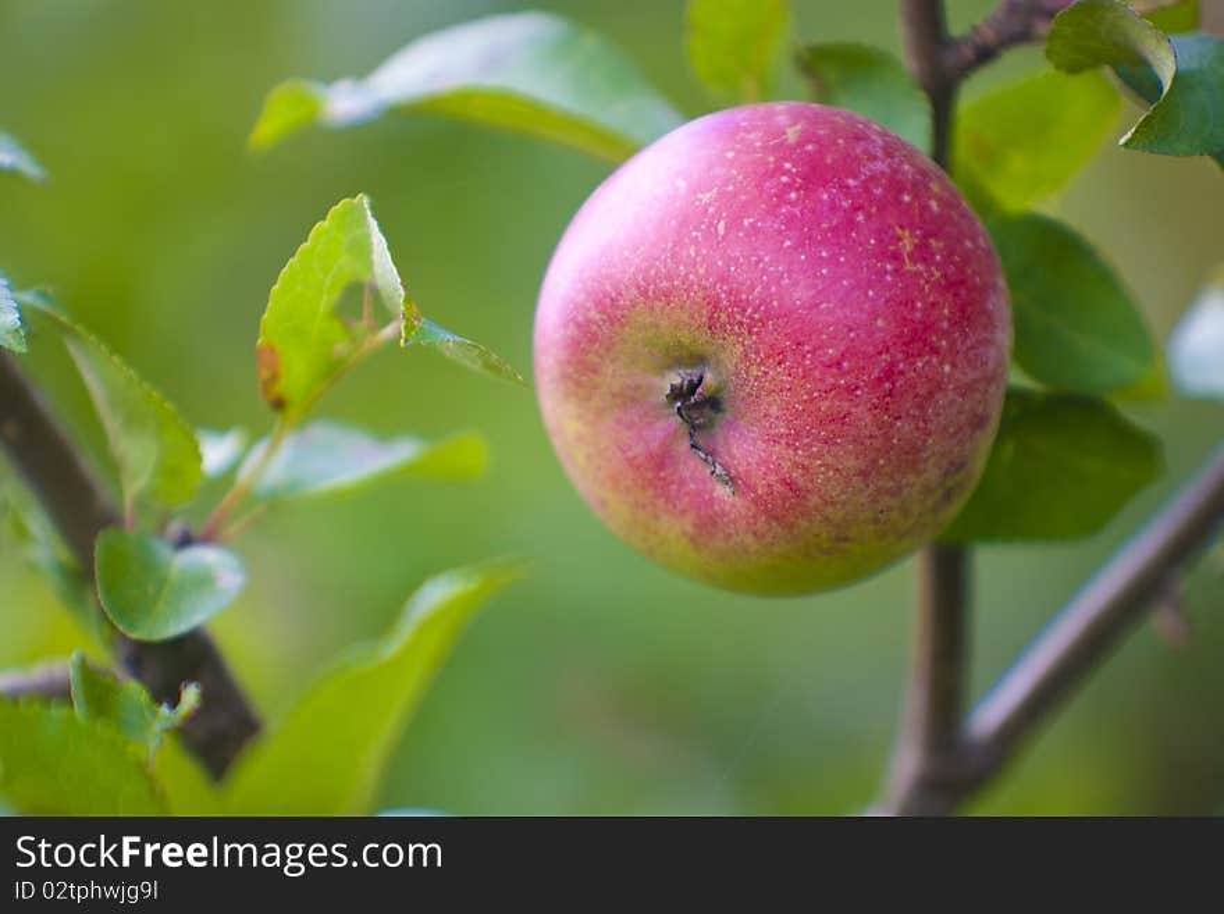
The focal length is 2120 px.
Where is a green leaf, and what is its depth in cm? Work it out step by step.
Position in the image: (493, 88)
Endpoints: (271, 92), (651, 88)
Span in the image = sqrt((651 - 271)**2 + (92 - 88)**2) = 380 px
Real span ~ 6.5 cm
Depth = focal length * real span / span in the image = 2120 * 6.5 / 380 = 36.3 cm
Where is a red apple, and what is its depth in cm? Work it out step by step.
Position in the image: (776, 349)
Endpoints: (735, 587), (818, 107)
Span in the image = sqrt((818 - 735)**2 + (587 - 107)**2) = 487 px
Real span ~ 6.7 cm
Depth = focal length * real span / span in the image = 2120 * 6.7 / 487 = 29.2 cm
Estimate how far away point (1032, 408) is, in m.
0.341
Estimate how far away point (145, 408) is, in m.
0.325
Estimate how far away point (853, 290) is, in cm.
28.4
